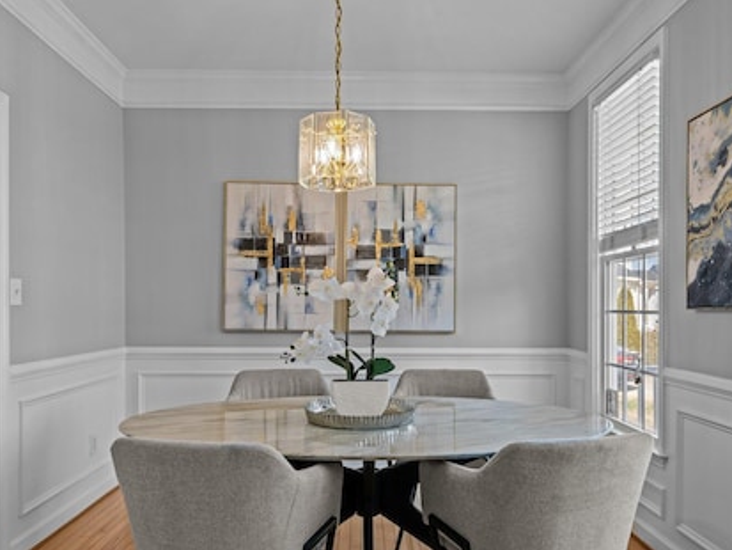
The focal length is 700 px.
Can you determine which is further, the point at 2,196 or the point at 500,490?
the point at 2,196

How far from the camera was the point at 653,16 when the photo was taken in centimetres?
342

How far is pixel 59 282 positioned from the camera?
3739mm

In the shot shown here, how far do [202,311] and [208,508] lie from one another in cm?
303

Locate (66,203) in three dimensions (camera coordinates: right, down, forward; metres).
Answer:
(-1.64, -0.39, 3.86)

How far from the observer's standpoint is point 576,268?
4.54 m

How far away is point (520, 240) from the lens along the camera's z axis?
15.5ft

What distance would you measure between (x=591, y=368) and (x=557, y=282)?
73 centimetres

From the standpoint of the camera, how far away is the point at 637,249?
12.0 feet

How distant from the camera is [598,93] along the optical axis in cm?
418

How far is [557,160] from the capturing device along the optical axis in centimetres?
476

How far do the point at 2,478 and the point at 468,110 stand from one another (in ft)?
11.4

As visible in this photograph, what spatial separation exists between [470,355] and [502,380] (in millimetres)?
276

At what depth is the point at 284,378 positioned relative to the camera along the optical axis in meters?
3.46

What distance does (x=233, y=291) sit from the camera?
15.4ft

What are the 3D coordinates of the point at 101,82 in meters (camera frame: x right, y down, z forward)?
(-1.62, -1.17, 4.36)

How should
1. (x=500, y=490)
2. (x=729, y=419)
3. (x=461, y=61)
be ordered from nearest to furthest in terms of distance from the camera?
1. (x=500, y=490)
2. (x=729, y=419)
3. (x=461, y=61)

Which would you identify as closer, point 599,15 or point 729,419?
point 729,419

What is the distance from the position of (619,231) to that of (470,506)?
94.9 inches

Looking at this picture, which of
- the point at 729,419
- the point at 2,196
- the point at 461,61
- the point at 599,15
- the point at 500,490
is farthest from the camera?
the point at 461,61

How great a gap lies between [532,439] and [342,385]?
0.67 meters

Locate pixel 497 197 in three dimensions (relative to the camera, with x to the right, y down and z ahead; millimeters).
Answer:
(886, -516, 4739)

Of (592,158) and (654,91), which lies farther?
(592,158)
